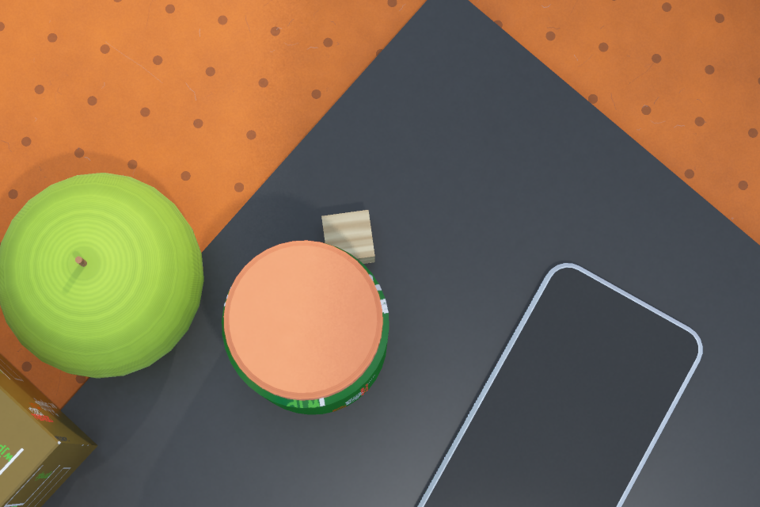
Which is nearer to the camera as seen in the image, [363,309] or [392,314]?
[363,309]

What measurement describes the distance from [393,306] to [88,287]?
13.4 cm

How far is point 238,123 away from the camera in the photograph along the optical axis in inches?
26.22

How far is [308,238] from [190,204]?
0.051m

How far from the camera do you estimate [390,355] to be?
651 millimetres

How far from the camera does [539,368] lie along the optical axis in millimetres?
642

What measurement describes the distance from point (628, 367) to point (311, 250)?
15.8 cm

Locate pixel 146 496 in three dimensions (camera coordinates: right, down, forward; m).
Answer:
(-0.094, 0.098, 0.643)

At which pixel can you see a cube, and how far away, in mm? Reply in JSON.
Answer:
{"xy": [351, 234], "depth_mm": 638}

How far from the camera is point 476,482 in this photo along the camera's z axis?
0.636m

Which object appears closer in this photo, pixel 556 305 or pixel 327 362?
pixel 327 362

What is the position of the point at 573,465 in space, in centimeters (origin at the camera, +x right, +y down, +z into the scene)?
(7.7, 8.5, 63.7)

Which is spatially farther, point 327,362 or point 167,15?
point 167,15

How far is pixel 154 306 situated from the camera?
59.0 centimetres

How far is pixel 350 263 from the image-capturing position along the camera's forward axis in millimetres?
555

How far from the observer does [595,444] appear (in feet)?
2.093

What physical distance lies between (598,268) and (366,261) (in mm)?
96

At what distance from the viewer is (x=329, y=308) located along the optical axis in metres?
0.553
